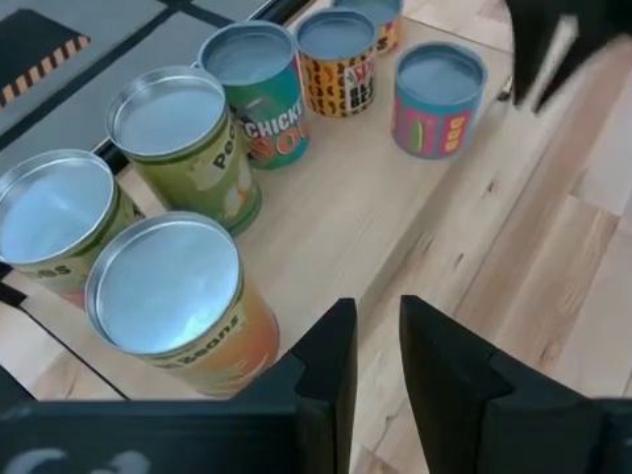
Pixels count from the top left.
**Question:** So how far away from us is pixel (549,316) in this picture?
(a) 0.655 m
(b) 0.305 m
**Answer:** b

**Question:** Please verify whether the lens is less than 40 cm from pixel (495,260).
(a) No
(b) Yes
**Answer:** b

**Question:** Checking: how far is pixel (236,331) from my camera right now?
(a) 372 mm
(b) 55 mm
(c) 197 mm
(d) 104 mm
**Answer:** c

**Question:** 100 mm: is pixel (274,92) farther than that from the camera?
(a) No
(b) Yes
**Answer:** b

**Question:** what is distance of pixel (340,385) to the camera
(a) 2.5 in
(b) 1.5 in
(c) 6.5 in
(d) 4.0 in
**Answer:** a

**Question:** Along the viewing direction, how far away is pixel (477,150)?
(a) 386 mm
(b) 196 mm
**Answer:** a

